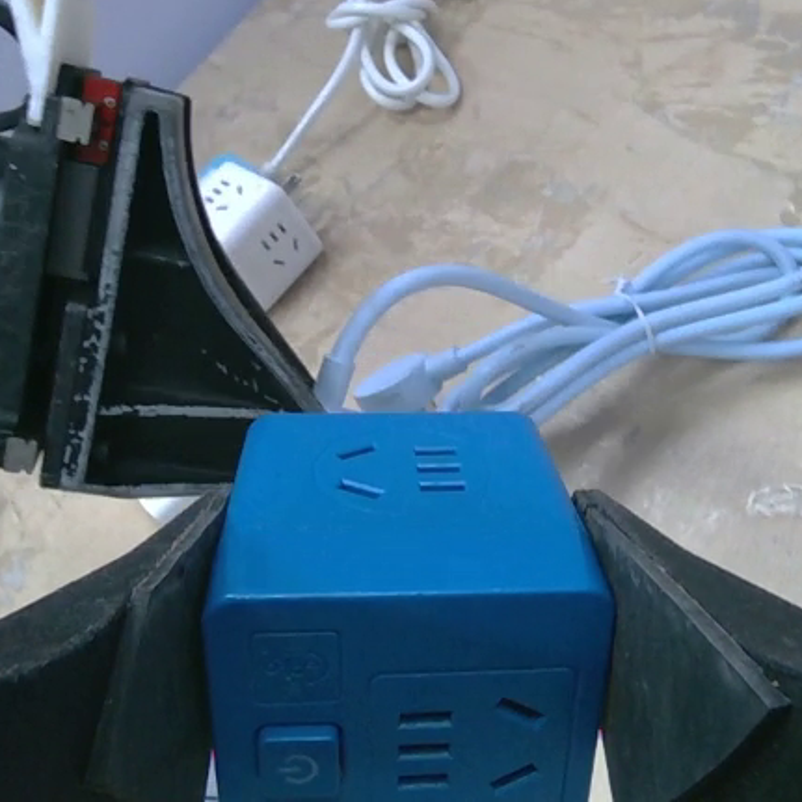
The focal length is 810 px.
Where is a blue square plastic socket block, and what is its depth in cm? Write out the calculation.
Location: (408, 614)
Edges: (205, 607), (613, 607)
Size in pixels = 613 - 205 = 408 px
True size ≈ 5.6 cm
Depth = focal length × true size / size in pixels = 810 × 5.6 / 408 = 11.1 cm
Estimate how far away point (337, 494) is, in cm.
13.1
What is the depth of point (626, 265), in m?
0.38
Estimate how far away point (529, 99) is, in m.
0.47
